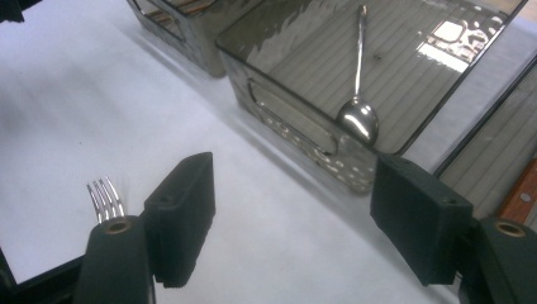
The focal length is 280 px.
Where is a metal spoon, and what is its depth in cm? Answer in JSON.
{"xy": [356, 118], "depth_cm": 24.4}
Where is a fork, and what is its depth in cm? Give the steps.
Position in the image: (107, 204)
Opposite edges: (92, 203), (117, 195)
Size in pixels = √((117 - 92)² + (203 - 195)²) = 26 px
True size ≈ 2.3 cm
Distance from the camera = focal length · true size / size in pixels = 280 · 2.3 / 26 = 24.8 cm
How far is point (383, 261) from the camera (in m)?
0.197
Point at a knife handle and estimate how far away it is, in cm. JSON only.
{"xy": [516, 208], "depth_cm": 19.0}
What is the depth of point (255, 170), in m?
0.238
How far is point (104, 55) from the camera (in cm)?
32.3
